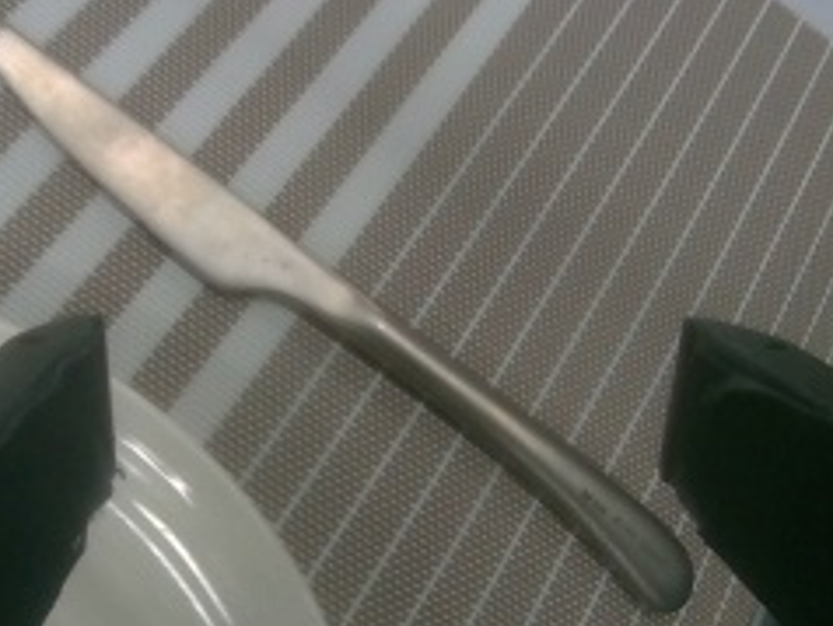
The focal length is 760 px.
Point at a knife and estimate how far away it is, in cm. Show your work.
Location: (309, 288)
Edge pixels: (2, 77), (690, 588)
Size in the image = √((690 - 2)² + (588 - 77)²) = 857 px
Real size ≈ 21.7 cm
Depth = focal length · real size / size in the image = 760 · 21.7 / 857 = 19.2 cm
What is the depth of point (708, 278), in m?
0.224
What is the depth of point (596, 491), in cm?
19.4
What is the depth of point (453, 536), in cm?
18.9
